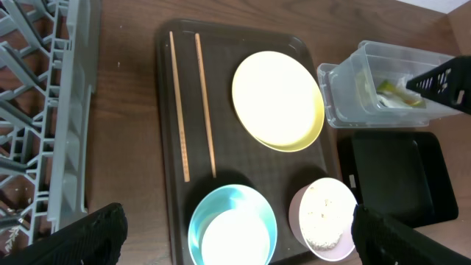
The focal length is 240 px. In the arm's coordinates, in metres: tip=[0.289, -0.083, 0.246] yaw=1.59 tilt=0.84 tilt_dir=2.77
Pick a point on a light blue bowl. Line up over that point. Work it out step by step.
Light blue bowl: at (234, 196)
Spot straight below the gripper: (160, 211)
Gap right in the image ≈ 0.087 m
Gap up in the image ≈ 0.020 m
Image right, in the arm's axes = (cos(yaw), sin(yaw)) = (cos(1.59), sin(1.59)) = (-0.019, 1.000)
Image up, in the arm's axes = (-sin(yaw), cos(yaw)) = (-1.000, -0.019)
Move = gap right × image right + gap up × image up = 0.087 × (-0.019, 1.000) + 0.020 × (-1.000, -0.019) = (-0.022, 0.087) m
Goal = tip + move = (0.289, -0.083) + (-0.022, 0.087) = (0.267, 0.004) m
Length of the move = √((-0.022)² + 0.087²) = 0.090 m
Lined up to begin with (within 0.02 m)? 0.090 ≥ 0.02, so no
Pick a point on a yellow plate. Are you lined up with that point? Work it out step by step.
Yellow plate: at (277, 98)
Spot straight below the gripper: (160, 211)
Gap right in the image ≈ 0.184 m
Gap up in the image ≈ 0.198 m
Image right, in the arm's axes = (cos(yaw), sin(yaw)) = (cos(1.59), sin(1.59)) = (-0.019, 1.000)
Image up, in the arm's axes = (-sin(yaw), cos(yaw)) = (-1.000, -0.019)
Move = gap right × image right + gap up × image up = 0.184 × (-0.019, 1.000) + 0.198 × (-1.000, -0.019) = (-0.201, 0.180) m
Goal = tip + move = (0.289, -0.083) + (-0.201, 0.180) = (0.088, 0.097) m
Length of the move = √((-0.201)² + 0.180²) = 0.270 m
Lined up (within 0.02 m)? 0.270 ≥ 0.02, so no
